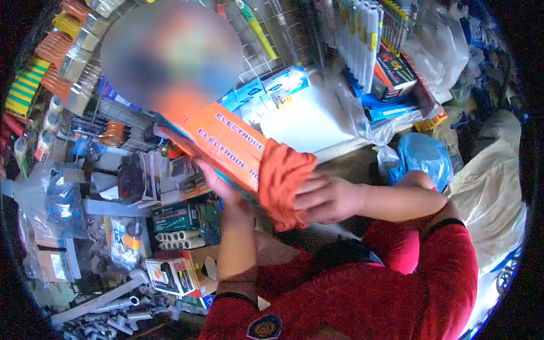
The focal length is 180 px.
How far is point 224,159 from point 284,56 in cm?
43.9

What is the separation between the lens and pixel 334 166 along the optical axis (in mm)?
874

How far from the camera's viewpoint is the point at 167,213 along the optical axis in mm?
686

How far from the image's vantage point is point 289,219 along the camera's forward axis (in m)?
0.25

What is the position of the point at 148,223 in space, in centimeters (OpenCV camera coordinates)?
(-61.3, 30.6, 71.9)

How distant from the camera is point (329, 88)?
1.712 ft

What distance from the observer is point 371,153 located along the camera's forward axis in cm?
80.9

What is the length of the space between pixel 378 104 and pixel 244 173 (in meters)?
0.43

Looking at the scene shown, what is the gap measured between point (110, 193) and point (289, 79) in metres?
0.93

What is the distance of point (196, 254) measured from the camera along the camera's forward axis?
1.995ft

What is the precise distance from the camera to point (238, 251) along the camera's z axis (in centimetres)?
34.9

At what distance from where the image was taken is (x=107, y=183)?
1.888 feet

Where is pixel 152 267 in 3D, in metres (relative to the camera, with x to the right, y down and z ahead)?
(-0.500, 0.449, 0.542)

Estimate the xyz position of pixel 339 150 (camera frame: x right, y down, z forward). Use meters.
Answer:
(0.347, -0.066, 0.786)

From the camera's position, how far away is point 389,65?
0.36 m
